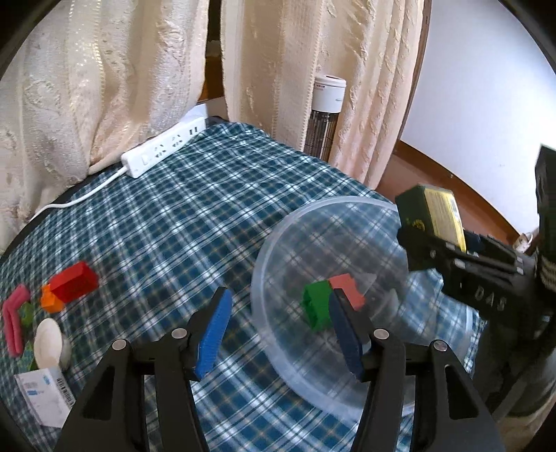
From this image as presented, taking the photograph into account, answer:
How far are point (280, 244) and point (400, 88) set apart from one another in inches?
49.42

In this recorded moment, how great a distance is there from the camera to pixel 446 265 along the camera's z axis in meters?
0.095

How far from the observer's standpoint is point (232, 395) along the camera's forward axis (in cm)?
12.9

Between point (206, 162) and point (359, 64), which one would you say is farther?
point (359, 64)

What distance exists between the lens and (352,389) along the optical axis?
0.439 ft

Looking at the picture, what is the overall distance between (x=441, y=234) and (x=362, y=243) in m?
0.109

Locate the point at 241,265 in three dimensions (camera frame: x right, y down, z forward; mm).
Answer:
(-36, 29, 205)

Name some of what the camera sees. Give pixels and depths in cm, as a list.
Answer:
- tabletop (195,216): 24.4 cm
- green-and-pink block (317,302): 15.3 cm
- bowl (278,250): 19.1 cm

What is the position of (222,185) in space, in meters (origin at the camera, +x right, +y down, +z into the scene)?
(-0.077, -0.070, 0.283)

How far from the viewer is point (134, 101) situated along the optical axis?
0.888 feet

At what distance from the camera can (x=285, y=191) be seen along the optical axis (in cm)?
27.8

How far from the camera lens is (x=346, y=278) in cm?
16.8

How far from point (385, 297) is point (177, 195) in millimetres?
284

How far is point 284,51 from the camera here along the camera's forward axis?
1.097 ft

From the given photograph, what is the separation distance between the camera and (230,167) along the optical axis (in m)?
0.315

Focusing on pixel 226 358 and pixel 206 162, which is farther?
pixel 206 162

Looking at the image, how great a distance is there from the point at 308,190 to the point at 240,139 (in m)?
0.192

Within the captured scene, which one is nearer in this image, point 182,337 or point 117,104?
point 182,337
